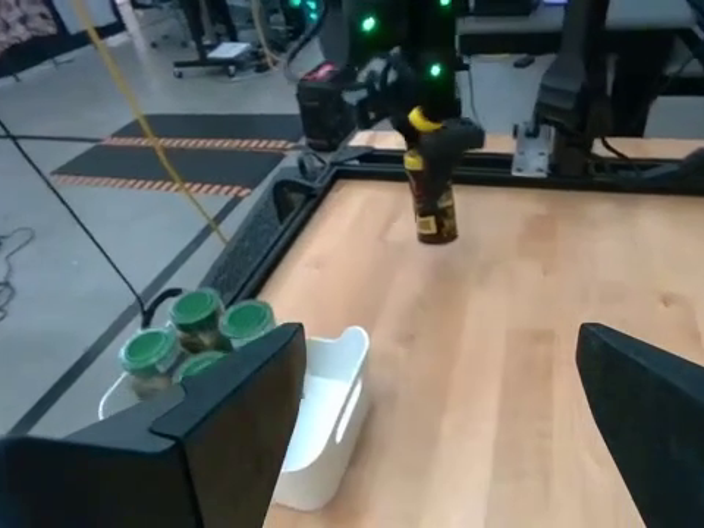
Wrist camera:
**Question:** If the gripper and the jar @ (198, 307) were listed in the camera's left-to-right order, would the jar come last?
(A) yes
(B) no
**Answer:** B

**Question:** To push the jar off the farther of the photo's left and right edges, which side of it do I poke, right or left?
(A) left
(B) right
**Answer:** A

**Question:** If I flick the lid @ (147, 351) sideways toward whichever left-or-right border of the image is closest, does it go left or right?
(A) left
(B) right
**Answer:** A

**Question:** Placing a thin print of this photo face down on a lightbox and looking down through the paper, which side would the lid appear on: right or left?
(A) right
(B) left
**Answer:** A

